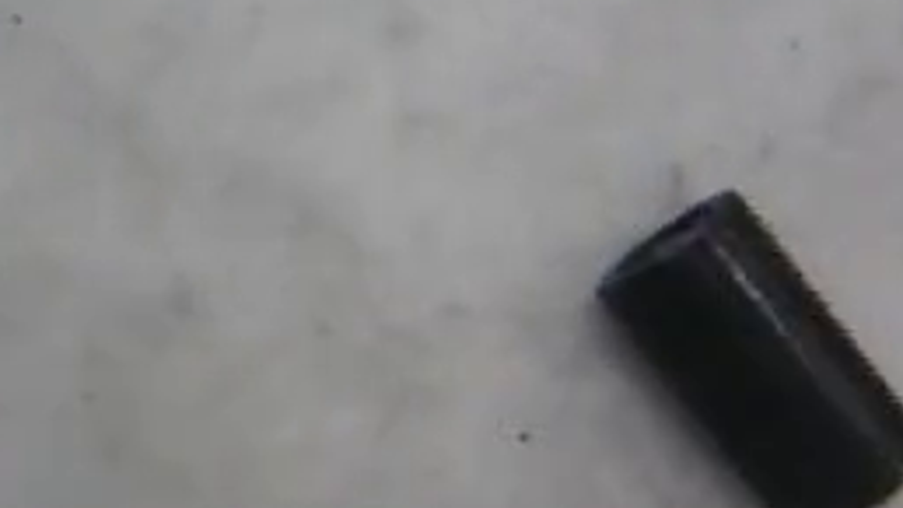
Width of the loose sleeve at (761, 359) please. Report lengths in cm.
1.8
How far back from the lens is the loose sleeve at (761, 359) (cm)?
17.5
